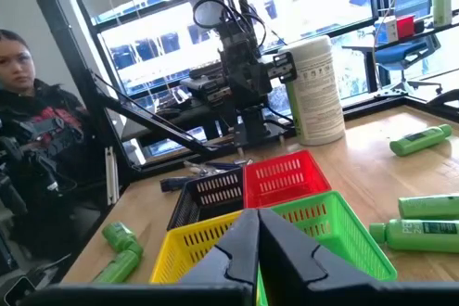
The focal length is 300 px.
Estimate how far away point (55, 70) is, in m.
3.276
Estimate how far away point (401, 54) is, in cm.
252.1
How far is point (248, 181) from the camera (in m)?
0.473
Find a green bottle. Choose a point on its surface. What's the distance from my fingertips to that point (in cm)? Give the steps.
Where the fingertips would meet: pixel (261, 218), depth ≈ 10.9 cm
Green bottle: pixel (428, 235), depth ≈ 30.2 cm
Ahead = object depth - fingertip depth = 30.2 - 10.9 = 19.3 cm
Right of the fingertips ≈ 18.8 cm
Down from the fingertips ≈ 5.2 cm
Total distance = √(ahead² + right² + down²) = √(19.3² + 18.8² + 5.2²) = 27.4 cm
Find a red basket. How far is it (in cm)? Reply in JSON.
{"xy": [285, 179], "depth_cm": 51.8}
